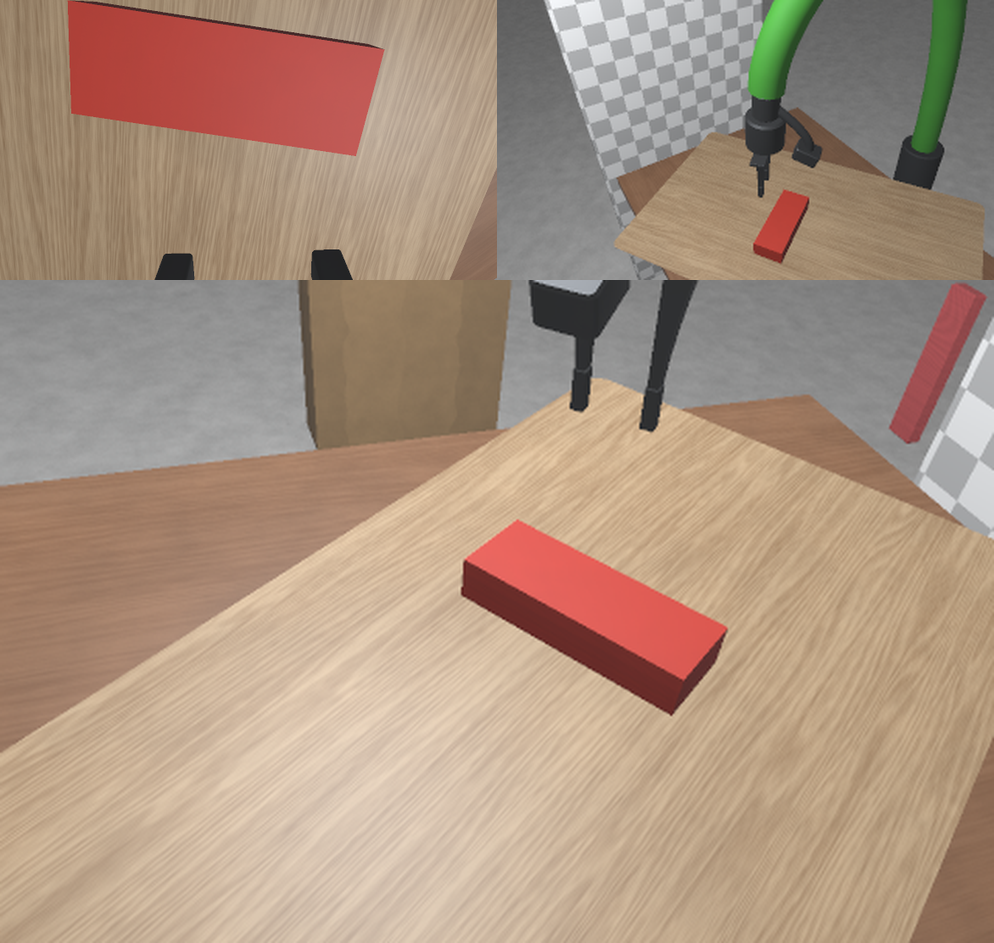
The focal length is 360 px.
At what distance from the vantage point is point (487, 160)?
0.696ft

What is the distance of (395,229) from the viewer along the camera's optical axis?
231 mm

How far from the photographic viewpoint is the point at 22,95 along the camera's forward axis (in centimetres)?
21.1

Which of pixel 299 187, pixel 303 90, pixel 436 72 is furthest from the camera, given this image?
pixel 299 187

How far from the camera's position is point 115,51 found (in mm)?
172

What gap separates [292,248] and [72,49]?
0.572 ft

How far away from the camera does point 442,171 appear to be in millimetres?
216

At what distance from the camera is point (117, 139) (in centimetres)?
21.8

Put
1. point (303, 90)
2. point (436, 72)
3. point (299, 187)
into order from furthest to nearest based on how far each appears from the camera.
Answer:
point (299, 187) > point (436, 72) > point (303, 90)

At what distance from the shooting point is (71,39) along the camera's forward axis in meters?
0.171

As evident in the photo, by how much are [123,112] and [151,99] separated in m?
0.016

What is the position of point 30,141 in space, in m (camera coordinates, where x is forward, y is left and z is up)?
(0.221, 0.133, -0.001)

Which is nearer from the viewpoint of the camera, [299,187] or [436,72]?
[436,72]

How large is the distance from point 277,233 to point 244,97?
0.103m

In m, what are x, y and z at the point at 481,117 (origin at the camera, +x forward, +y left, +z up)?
(0.204, -0.132, 0.013)

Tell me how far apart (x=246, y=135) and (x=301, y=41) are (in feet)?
0.174

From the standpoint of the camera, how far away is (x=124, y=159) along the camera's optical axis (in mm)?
222

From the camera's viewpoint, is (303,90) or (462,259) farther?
(462,259)

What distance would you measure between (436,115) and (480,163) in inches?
1.69

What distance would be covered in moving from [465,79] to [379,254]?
120 mm

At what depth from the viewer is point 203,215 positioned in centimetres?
23.3

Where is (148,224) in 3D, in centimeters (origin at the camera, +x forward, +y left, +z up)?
(23.7, 6.6, -5.6)

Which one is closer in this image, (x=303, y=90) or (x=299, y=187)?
(x=303, y=90)
